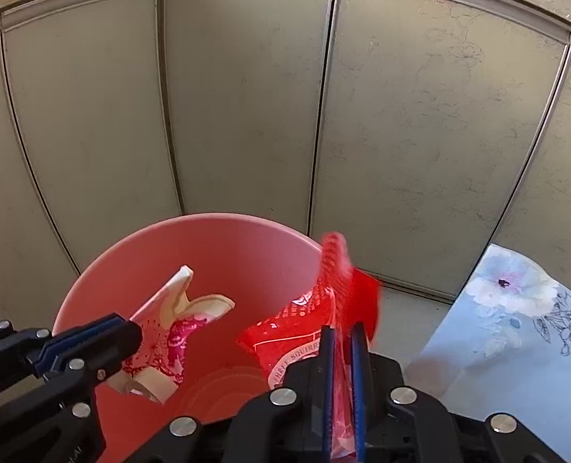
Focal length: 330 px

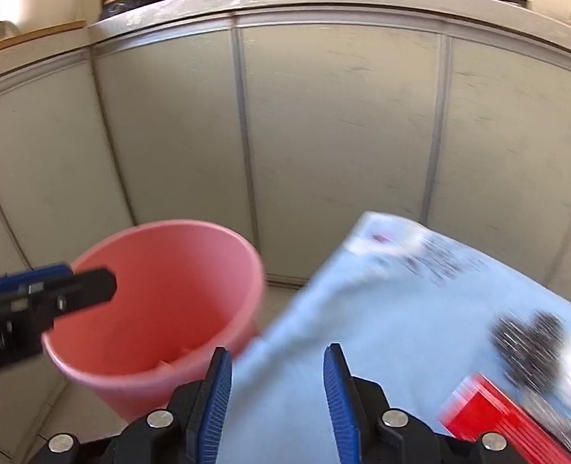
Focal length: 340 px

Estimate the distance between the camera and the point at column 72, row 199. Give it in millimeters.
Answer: About 690 mm from the camera.
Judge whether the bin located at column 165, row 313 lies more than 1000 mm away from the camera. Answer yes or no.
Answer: No
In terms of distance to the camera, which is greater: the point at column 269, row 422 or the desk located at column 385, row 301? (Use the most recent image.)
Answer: The desk located at column 385, row 301, I'd say.
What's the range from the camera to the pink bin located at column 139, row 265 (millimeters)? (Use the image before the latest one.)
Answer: The depth is 262 mm.
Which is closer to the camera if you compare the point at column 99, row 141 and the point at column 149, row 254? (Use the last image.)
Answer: Looks like the point at column 149, row 254.
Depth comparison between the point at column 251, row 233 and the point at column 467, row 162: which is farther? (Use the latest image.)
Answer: The point at column 251, row 233 is the farther one.
